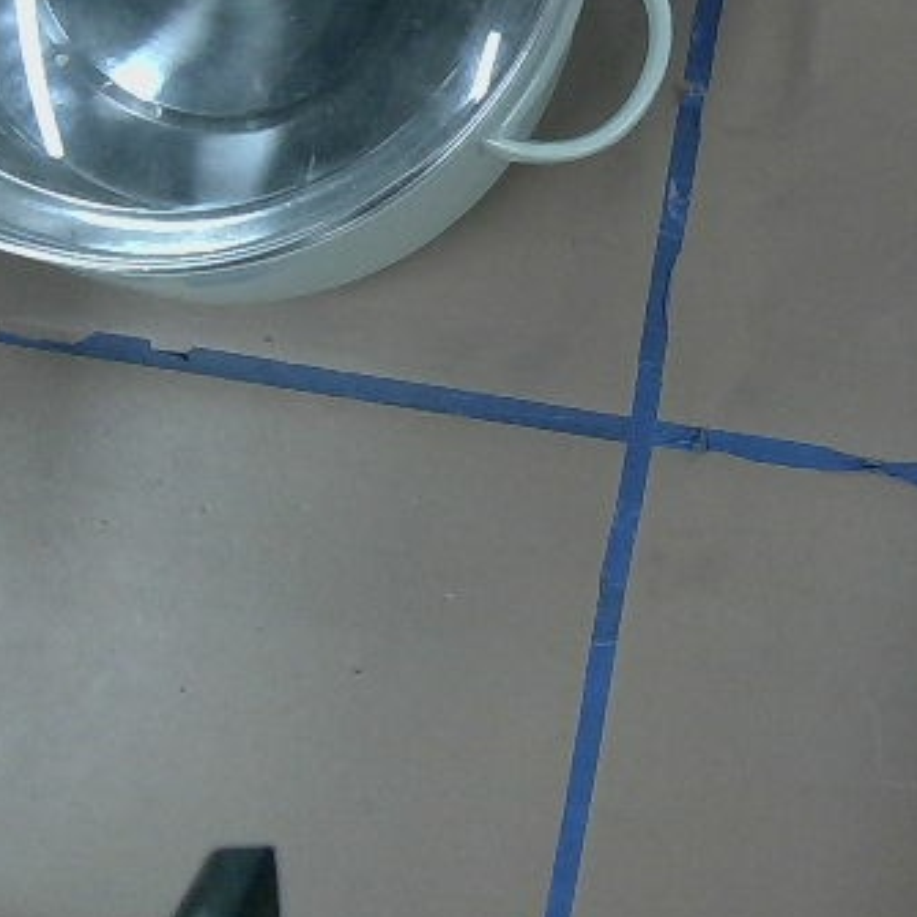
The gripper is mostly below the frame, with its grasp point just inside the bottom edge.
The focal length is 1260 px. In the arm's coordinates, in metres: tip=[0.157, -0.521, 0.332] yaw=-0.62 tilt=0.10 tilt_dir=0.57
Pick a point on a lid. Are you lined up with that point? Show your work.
Lid: at (124, 9)
Where the gripper would land: (562, 558)
Error right in the picture ≈ -0.139 m
Error up in the picture ≈ 0.188 m
Picture right, in the arm's axes = (cos(yaw), sin(yaw)) = (cos(-0.62), sin(-0.62)) = (0.814, -0.581)
Picture up, in the arm's axes = (-sin(yaw), cos(yaw)) = (0.581, 0.814)
Move = error right · picture right + error up · picture up = -0.139 · (0.814, -0.581) + 0.188 · (0.581, 0.814) = (-0.004, 0.234) m
New position = tip + move = (0.157, -0.521) + (-0.004, 0.234) = (0.153, -0.287) m
Distance to move = √((-0.004)² + 0.234²) = 0.234 m
Lined up (within 0.02 m)? 0.234 ≥ 0.02, so no
